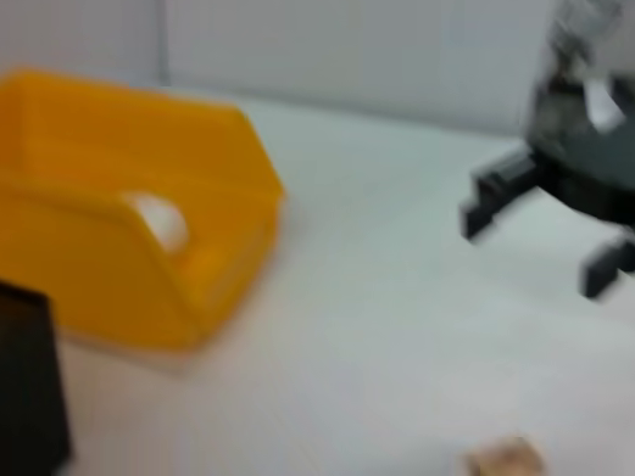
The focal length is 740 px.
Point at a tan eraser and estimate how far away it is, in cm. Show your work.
Location: (506, 457)
Edge pixels: (462, 455), (541, 455)
Apparent size = 541 - 462 = 79 px
Actual size: about 4.1 cm
Distance = focal length * actual size / apparent size = 740 * 4.1 / 79 = 38.4 cm
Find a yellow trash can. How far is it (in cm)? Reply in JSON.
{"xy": [66, 196], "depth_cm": 39.7}
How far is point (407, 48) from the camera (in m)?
0.744
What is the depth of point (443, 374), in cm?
45.0
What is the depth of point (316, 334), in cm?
48.0
